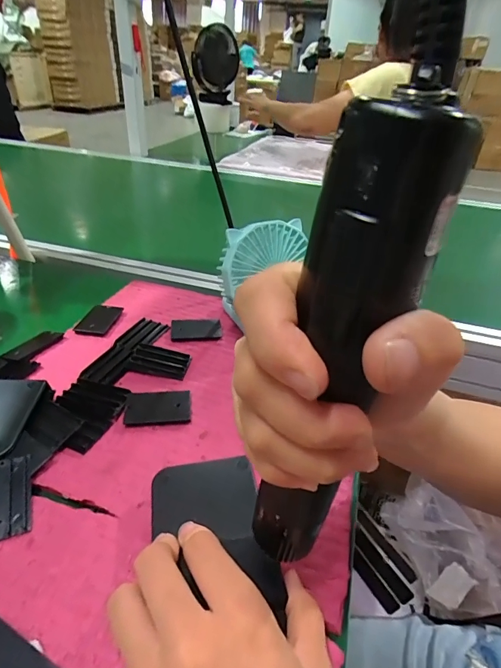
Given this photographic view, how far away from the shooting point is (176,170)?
46.09 inches

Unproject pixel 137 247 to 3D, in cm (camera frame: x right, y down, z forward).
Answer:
(-43.1, -33.1, 153.7)

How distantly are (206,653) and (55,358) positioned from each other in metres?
0.320

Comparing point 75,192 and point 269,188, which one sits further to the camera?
point 75,192

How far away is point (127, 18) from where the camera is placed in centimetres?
99.6

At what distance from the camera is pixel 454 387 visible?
1.714ft

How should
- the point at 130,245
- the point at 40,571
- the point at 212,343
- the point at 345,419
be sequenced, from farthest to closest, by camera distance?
the point at 130,245
the point at 212,343
the point at 40,571
the point at 345,419

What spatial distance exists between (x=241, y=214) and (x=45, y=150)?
0.639 meters

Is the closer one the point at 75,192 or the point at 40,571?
the point at 40,571

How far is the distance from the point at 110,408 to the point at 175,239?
47.15 inches

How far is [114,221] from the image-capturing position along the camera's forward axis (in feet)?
4.739

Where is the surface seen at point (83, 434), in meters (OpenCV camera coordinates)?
(-0.132, 0.080, 0.319)

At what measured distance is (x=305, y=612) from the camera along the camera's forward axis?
0.207 m

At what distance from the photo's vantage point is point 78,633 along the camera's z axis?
0.216 metres

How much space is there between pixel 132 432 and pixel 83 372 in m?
0.100

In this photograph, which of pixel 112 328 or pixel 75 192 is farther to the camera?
pixel 75 192

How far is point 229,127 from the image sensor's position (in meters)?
1.690

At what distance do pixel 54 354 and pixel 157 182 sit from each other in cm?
97.2

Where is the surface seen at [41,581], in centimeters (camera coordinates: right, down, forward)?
(-12.2, 14.4, 23.4)

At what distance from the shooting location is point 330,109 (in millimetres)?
1113

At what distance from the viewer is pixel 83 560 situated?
9.67 inches

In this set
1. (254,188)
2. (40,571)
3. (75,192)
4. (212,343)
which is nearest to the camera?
(40,571)

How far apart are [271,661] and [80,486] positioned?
0.607 ft
